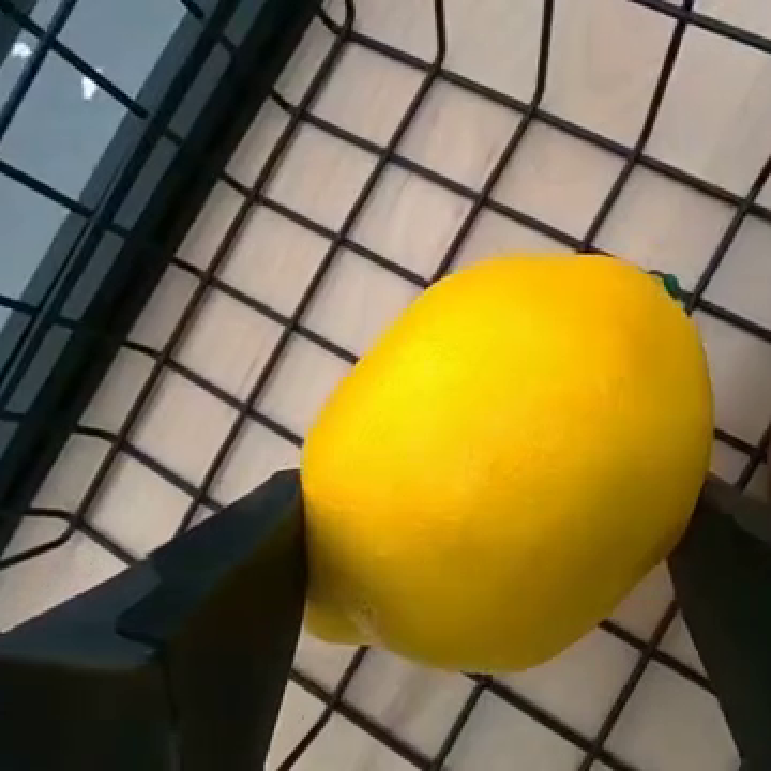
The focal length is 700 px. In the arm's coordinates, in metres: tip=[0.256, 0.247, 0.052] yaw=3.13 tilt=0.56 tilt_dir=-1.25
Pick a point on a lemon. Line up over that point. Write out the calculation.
Lemon: at (502, 463)
Where the gripper would land: (493, 513)
Gap right in the picture ≈ 0.005 m
Gap up in the picture ≈ 0.005 m
Picture right, in the arm's axes = (cos(yaw), sin(yaw)) = (cos(3.13), sin(3.13)) = (-1.000, 0.012)
Picture up, in the arm's axes = (-sin(yaw), cos(yaw)) = (-0.012, -1.000)
Move = gap right × picture right + gap up × picture up = 0.005 × (-1.000, 0.012) + 0.005 × (-0.012, -1.000) = (-0.005, -0.005) m
Goal = tip + move = (0.256, 0.247) + (-0.005, -0.005) = (0.251, 0.242) m
Distance to move = √((-0.005)² + (-0.005)²) = 0.007 m
Already lined up (within 0.02 m)? 0.007 < 0.02, so yes
